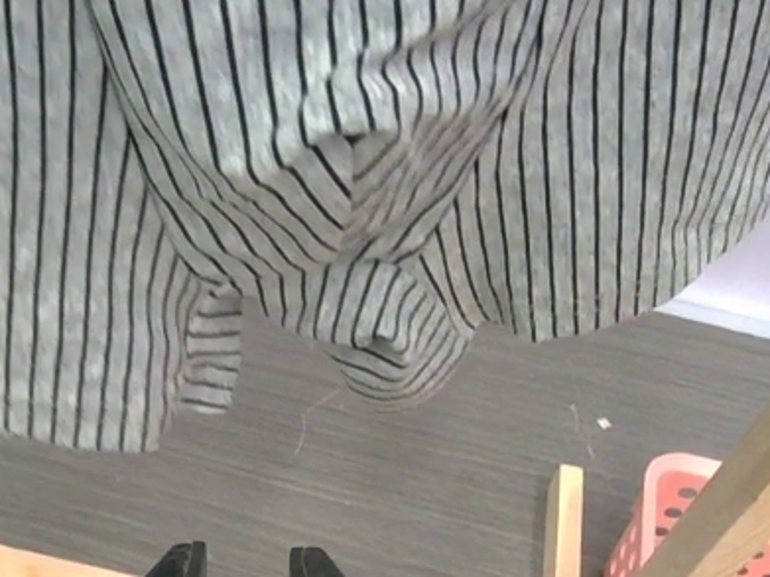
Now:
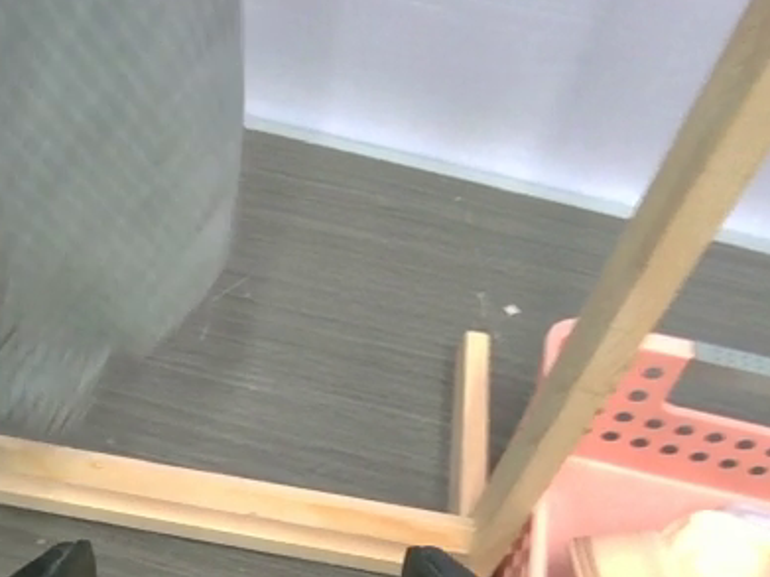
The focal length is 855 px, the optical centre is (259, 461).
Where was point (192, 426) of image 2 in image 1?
[288, 541]
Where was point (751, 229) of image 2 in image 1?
out of view
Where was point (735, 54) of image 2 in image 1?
out of view
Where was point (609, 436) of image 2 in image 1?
hidden
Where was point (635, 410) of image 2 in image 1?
hidden
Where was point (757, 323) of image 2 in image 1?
out of view
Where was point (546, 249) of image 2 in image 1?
[638, 358]
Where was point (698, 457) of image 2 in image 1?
out of view
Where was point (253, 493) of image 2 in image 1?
out of view
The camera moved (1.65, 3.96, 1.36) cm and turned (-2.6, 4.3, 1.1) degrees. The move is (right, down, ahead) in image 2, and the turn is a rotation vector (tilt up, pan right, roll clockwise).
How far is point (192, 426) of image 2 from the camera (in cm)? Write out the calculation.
In image 1: (288, 541)
Lens distortion: small
With the camera's turn undone = (288, 541) rotated by (2.6, -4.3, -1.1) degrees = (225, 502)
Shift in y = 502 - 426 = 76 px
Pixels from centre = 502 - 461 = 41 px
Depth = (focal length · move down - pixels from centre · move ahead) / shift = (855 · 3.96 - 41 · 1.36) / 76 = (3385.8 - 55.76) / 76 = 3330.04 / 76 = 43.8 cm
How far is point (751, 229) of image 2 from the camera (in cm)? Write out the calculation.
In image 1: out of view, so can't triangulate
Depth ≈ 56.1 cm
